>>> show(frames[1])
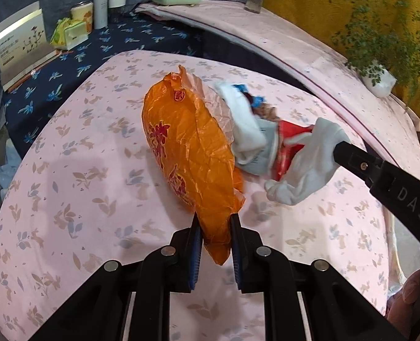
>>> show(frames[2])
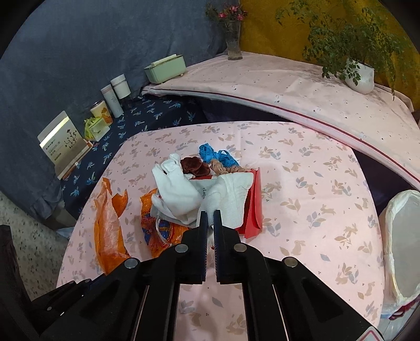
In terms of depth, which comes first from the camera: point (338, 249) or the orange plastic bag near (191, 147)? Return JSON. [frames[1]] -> {"value": "orange plastic bag near (191, 147)"}
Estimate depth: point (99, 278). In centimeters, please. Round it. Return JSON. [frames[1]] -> {"value_cm": 6}
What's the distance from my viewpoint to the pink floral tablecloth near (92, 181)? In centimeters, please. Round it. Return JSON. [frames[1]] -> {"value_cm": 21}
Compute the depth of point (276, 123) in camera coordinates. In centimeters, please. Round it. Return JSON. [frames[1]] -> {"value_cm": 24}
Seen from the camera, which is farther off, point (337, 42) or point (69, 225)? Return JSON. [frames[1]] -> {"value": "point (337, 42)"}
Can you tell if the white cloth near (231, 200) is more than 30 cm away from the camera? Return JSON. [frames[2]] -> {"value": false}
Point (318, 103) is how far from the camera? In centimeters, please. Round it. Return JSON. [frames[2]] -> {"value_cm": 35}
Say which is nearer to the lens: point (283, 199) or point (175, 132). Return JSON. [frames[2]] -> {"value": "point (283, 199)"}
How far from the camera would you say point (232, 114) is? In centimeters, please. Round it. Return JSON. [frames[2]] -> {"value_cm": 64}
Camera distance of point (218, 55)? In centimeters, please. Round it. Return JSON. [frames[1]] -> {"value_cm": 66}
